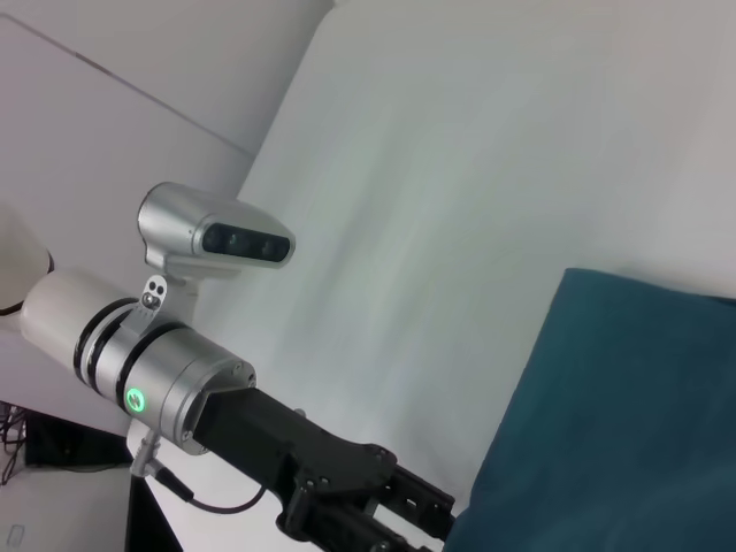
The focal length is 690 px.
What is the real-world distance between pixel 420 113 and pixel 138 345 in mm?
318

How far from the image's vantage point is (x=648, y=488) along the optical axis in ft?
0.943

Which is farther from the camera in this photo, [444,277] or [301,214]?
[301,214]

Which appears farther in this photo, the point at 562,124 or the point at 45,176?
the point at 45,176

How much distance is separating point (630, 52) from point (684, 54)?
4.1 cm

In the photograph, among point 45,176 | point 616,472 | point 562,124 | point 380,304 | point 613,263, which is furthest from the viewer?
point 45,176

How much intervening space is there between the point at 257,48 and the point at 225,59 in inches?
1.76

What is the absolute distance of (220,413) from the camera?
374mm

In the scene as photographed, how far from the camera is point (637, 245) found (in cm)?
35.6

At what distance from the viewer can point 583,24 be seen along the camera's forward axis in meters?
0.465

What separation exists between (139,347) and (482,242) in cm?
22.2

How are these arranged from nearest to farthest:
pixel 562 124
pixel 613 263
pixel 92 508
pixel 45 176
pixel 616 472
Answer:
pixel 616 472
pixel 613 263
pixel 562 124
pixel 45 176
pixel 92 508

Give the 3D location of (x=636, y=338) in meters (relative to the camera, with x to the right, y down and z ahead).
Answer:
(0.120, 0.027, 0.323)

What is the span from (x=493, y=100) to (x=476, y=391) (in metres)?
0.228

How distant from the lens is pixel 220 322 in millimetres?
780

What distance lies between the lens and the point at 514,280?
41.8cm

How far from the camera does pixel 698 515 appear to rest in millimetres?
261

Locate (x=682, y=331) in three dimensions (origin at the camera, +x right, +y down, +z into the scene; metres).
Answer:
(0.134, 0.023, 0.306)

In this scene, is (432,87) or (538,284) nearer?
(538,284)

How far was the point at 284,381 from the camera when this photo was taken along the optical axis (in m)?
0.599

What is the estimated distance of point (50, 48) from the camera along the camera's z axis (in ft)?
2.693

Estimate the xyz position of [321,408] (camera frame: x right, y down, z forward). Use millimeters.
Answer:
(-41, 99, 534)
